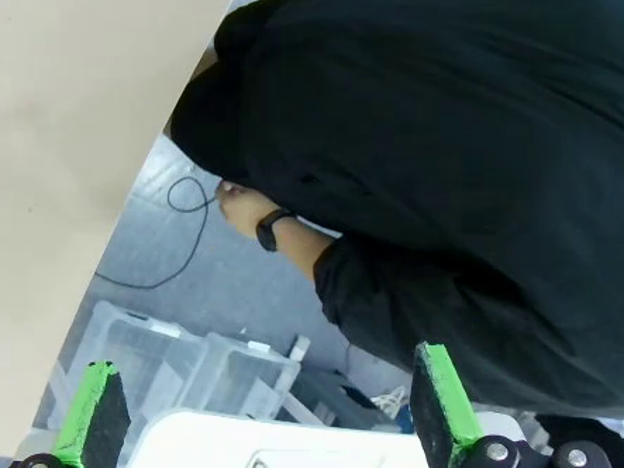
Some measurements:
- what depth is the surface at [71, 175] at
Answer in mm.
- 492mm
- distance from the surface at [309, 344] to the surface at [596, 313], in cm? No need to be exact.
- 175cm
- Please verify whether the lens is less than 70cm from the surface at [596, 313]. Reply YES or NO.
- YES
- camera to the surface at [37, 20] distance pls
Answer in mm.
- 423mm
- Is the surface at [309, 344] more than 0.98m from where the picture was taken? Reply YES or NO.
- YES
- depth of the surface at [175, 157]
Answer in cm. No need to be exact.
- 150cm
